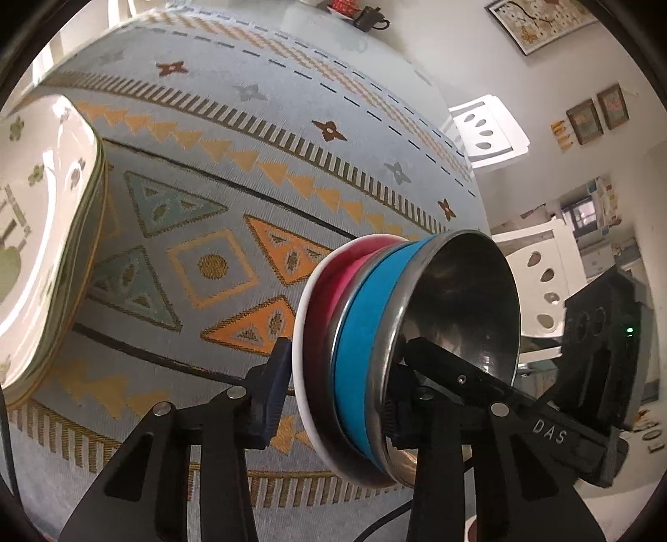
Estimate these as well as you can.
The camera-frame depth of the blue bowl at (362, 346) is 0.082 m.
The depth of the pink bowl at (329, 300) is 0.107 m.
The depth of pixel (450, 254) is 0.126 m.
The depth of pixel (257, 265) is 0.163 m.
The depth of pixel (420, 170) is 0.325 m.
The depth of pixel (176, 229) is 0.139 m.
